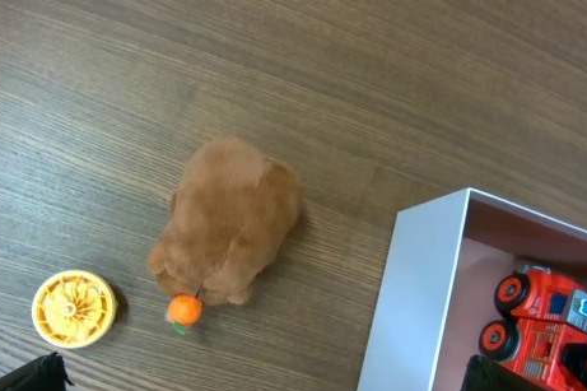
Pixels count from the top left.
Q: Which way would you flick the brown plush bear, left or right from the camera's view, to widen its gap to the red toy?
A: Left.
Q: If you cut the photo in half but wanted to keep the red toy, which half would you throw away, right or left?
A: Left.
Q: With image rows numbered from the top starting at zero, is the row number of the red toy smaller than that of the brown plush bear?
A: No.
